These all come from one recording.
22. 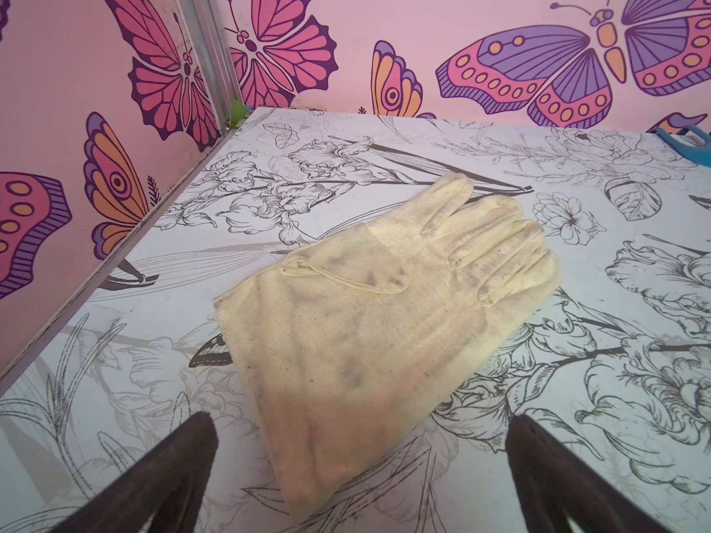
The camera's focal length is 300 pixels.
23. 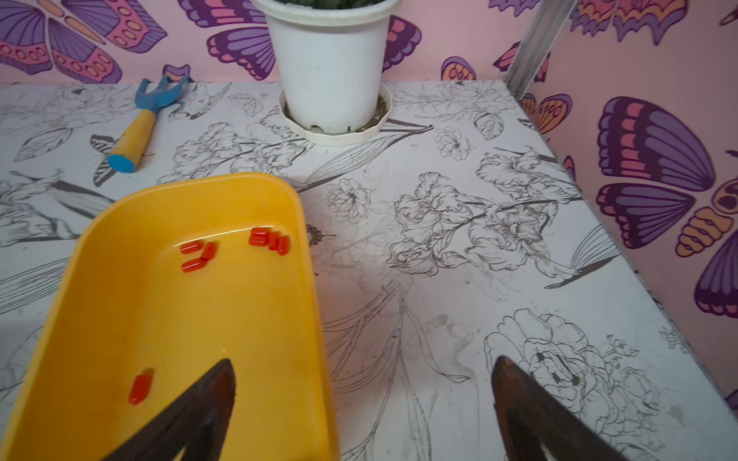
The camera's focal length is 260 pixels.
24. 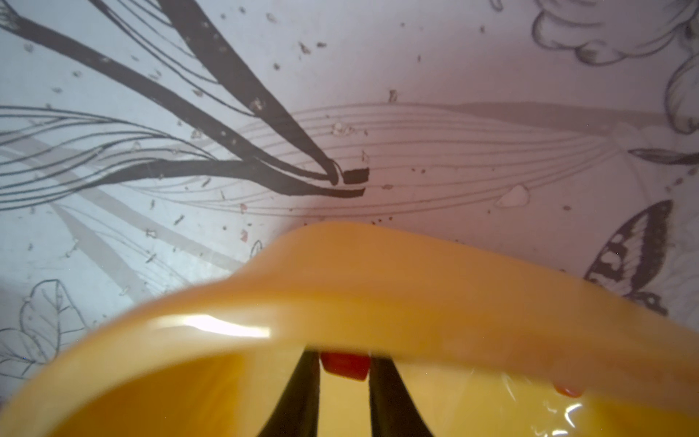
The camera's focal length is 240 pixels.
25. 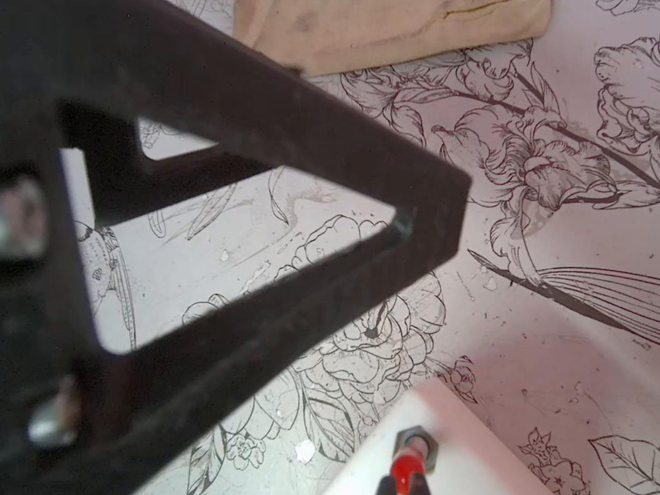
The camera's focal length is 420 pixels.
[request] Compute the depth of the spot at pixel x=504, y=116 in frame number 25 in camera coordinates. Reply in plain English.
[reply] The depth is 260 millimeters.
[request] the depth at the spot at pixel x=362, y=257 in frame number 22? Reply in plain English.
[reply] Looks like 223 millimeters.
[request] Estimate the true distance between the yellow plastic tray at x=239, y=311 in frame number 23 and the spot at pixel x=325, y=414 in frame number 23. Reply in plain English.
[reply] Estimated: 129 millimeters.
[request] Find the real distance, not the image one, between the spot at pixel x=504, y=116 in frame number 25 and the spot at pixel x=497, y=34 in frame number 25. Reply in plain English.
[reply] Best guess: 51 millimeters.
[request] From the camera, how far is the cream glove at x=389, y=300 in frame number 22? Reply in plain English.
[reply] 201 millimeters or so.
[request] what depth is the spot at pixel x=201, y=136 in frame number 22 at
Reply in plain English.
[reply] Around 419 millimeters.
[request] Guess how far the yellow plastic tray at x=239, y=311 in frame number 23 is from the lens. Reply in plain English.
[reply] It's about 231 millimeters away.
